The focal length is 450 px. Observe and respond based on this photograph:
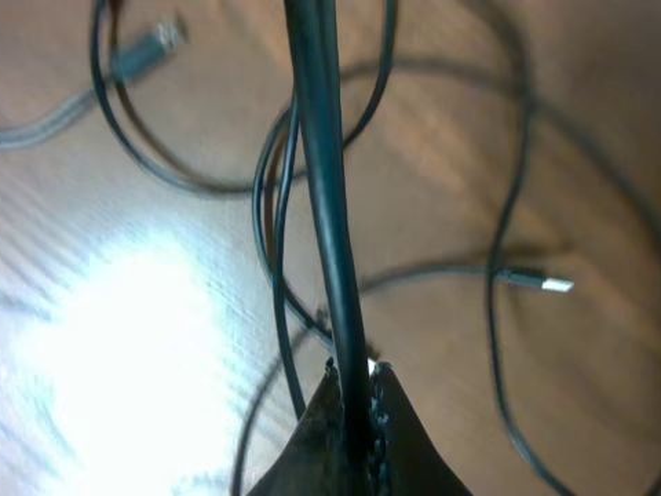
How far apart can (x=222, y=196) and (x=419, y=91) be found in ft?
0.390

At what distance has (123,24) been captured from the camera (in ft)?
0.764

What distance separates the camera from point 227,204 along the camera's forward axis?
9.52 inches

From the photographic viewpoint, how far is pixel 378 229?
0.796 ft

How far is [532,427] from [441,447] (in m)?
0.054

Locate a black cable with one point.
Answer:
[320, 164]

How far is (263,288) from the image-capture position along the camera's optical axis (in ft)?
0.808

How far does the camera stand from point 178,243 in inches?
9.62

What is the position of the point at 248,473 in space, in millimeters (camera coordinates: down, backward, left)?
(129, -257, 46)

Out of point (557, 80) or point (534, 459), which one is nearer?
point (557, 80)

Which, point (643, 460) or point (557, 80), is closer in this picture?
point (557, 80)

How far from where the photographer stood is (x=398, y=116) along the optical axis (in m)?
0.236

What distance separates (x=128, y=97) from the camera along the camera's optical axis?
0.776 ft

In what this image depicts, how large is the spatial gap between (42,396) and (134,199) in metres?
0.122

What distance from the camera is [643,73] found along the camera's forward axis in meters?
0.233

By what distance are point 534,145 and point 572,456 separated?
0.182 m

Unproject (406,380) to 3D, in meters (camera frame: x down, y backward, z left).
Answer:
(0.075, -0.251, -0.044)
